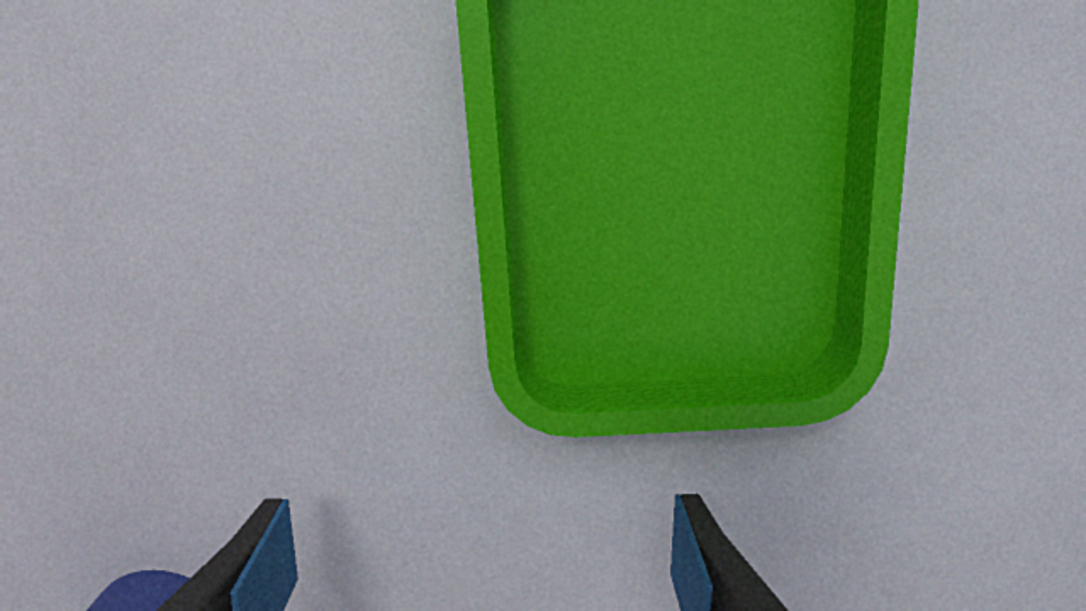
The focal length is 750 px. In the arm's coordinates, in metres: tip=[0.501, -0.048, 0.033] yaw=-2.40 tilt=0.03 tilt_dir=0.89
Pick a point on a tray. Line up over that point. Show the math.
Tray: at (686, 206)
Going straight down, the gripper lands at: (490, 488)
Error right in the picture: about 0.046 m
Error up in the picture: about 0.076 m
Picture right, in the arm's axes = (cos(yaw), sin(yaw)) = (cos(-2.40), sin(-2.40)) = (-0.737, -0.675)
Picture up, in the arm's axes = (-sin(yaw), cos(yaw)) = (0.675, -0.737)
Move = error right * picture right + error up * picture up = 0.046 * (-0.737, -0.675) + 0.076 * (0.675, -0.737) = (0.017, -0.087) m
New position = tip + move = (0.501, -0.048) + (0.017, -0.087) = (0.518, -0.135) m
Length of the move = sqrt(0.017^2 + (-0.087)^2) = 0.089 m
Lined up already (within 0.02 m)? 0.089 >= 0.02, so no
